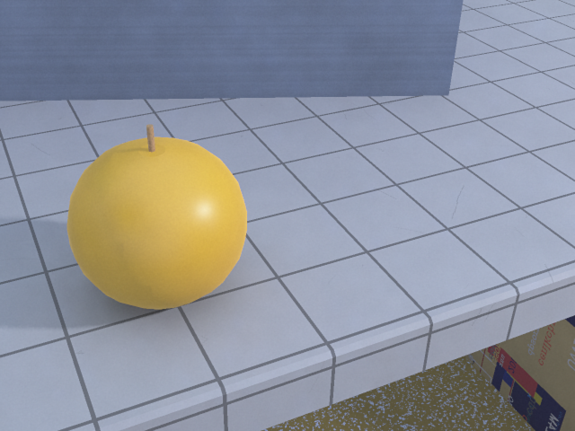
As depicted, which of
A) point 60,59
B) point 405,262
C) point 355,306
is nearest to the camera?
point 355,306

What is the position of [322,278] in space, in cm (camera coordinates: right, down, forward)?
(1.5, 2.7, 30.9)

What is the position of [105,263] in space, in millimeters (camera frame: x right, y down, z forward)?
(-65, 17, 258)

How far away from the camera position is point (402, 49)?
0.452m

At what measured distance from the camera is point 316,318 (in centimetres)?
28.8

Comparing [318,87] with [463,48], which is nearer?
[318,87]

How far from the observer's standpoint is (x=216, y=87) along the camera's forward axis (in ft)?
1.500

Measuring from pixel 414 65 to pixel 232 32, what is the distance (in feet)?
0.383

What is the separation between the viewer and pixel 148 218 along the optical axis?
25.2cm

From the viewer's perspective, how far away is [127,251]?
253mm

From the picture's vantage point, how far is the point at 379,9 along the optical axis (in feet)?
1.433

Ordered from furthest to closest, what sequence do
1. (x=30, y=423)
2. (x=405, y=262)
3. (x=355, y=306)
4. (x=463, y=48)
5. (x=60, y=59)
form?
(x=463, y=48), (x=60, y=59), (x=405, y=262), (x=355, y=306), (x=30, y=423)

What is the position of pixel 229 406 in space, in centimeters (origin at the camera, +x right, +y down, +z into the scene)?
(-2.1, 6.9, 26.1)

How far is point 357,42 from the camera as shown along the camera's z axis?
44.7 cm

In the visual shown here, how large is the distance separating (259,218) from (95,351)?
108 millimetres

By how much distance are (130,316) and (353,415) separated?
0.981 m

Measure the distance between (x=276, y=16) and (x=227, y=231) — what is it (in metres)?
0.210

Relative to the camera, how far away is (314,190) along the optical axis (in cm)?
36.9

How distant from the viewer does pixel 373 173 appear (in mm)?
385

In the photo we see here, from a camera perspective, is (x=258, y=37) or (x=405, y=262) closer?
(x=405, y=262)

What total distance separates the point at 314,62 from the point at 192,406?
0.861ft

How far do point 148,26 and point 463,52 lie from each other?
0.779ft
